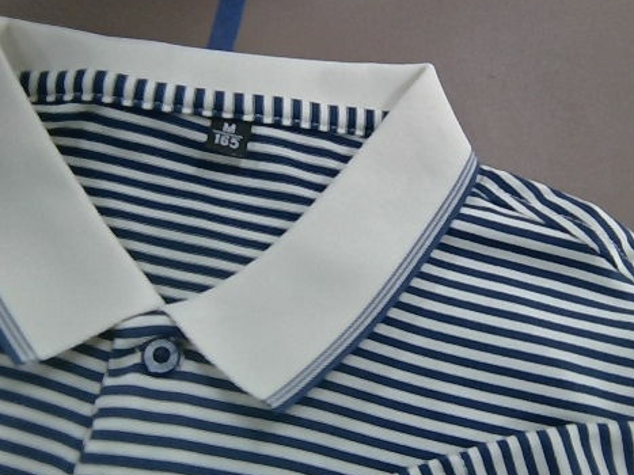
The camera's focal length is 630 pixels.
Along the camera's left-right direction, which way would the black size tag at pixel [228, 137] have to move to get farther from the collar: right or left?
right
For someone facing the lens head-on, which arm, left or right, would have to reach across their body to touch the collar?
left
